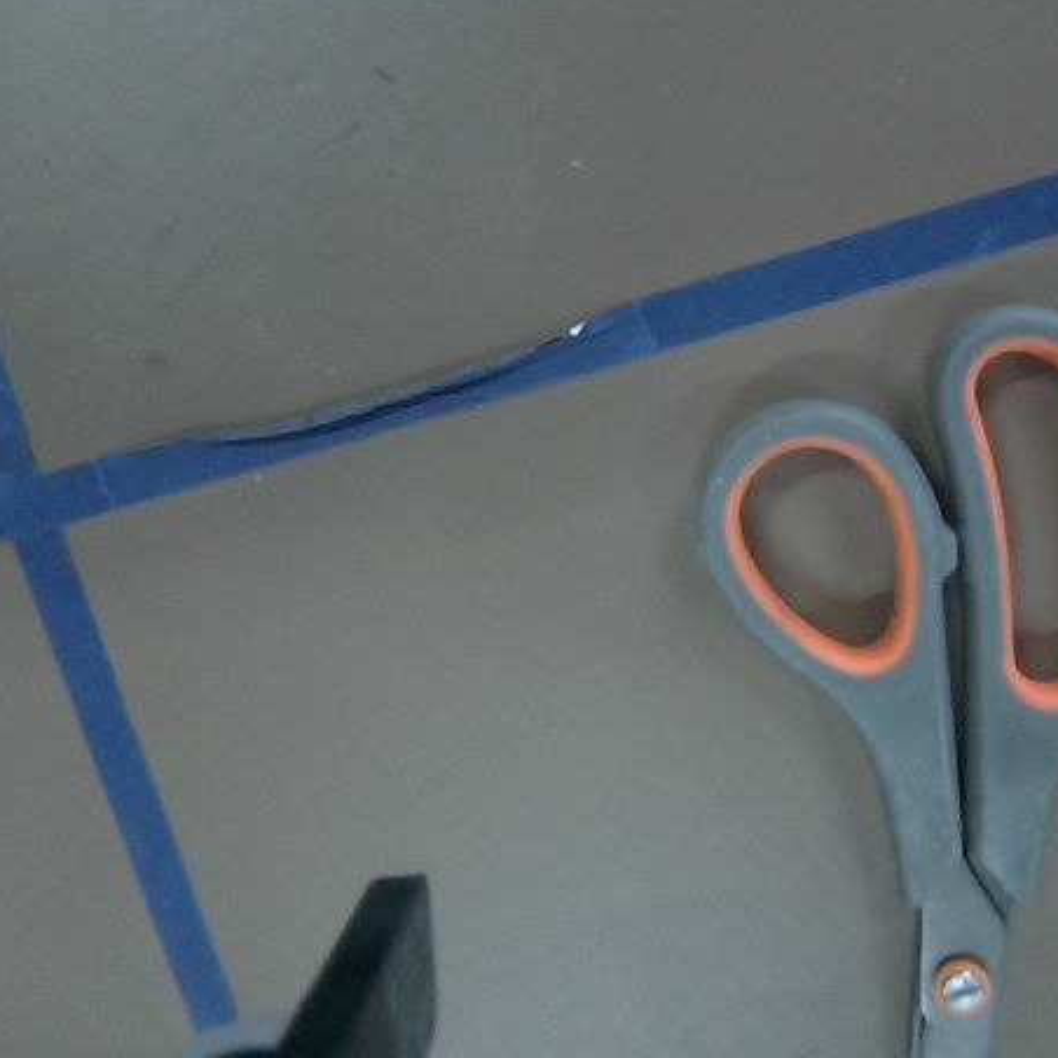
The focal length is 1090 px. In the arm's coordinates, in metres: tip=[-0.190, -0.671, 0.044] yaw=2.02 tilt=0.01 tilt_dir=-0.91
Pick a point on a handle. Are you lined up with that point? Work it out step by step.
Handle: at (1031, 724)
Going straight down, the gripper lands at: (743, 787)
Offset right in the image ≈ 0.051 m
Offset up in the image ≈ 0.013 m
Image right, in the arm's axes = (cos(yaw), sin(yaw)) = (cos(2.02), sin(2.02)) = (-0.434, 0.901)
Image up, in the arm's axes = (-sin(yaw), cos(yaw)) = (-0.901, -0.434)
Move = offset right × image right + offset up × image up = 0.051 × (-0.434, 0.901) + 0.013 × (-0.901, -0.434) = (-0.034, 0.040) m
Target = tip + move = (-0.190, -0.671) + (-0.034, 0.040) = (-0.224, -0.631) m
Distance to move = √((-0.034)² + 0.040²) = 0.052 m
Lined up (within 0.02 m)? 0.052 ≥ 0.02, so no
